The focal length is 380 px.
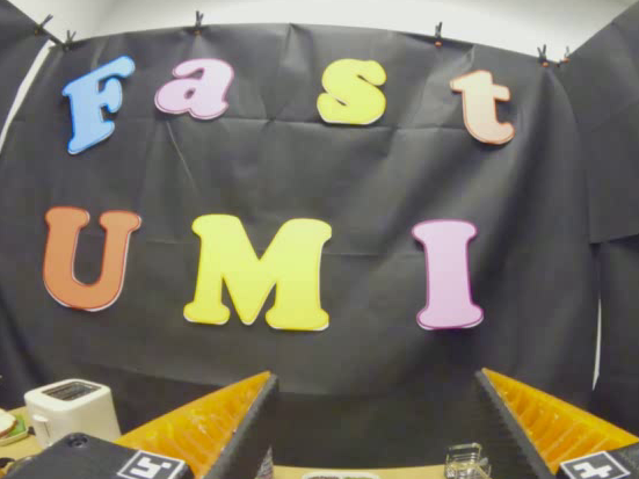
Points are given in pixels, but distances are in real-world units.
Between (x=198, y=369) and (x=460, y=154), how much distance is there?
0.947m

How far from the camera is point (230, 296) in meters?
0.903

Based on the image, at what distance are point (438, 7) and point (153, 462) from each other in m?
2.102

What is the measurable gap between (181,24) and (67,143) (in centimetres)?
65.6

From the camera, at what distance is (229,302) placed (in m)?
0.902

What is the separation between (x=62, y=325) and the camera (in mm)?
830

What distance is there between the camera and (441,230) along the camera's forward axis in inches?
35.57

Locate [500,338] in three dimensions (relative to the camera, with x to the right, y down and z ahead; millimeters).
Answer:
(453, 291, 837)

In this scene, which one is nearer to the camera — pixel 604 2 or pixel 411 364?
pixel 411 364

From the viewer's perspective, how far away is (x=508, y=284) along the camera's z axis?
0.868 metres

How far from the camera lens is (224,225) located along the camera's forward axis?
92.8cm

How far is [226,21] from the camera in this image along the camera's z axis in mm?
1084

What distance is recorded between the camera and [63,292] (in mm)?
849

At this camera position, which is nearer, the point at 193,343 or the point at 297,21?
the point at 193,343

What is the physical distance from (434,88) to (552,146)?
0.418 m

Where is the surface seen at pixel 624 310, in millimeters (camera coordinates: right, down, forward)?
(744, 209, 675)

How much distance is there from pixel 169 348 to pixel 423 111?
39.86 inches

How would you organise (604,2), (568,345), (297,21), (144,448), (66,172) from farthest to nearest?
(604,2) → (297,21) → (66,172) → (568,345) → (144,448)

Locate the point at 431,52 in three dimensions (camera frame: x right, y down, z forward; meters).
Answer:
(0.353, -0.706, 1.049)

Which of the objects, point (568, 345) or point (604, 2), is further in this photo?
point (604, 2)

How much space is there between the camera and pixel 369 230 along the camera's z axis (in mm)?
924

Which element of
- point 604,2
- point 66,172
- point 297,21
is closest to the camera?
point 66,172

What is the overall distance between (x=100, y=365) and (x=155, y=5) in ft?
6.992
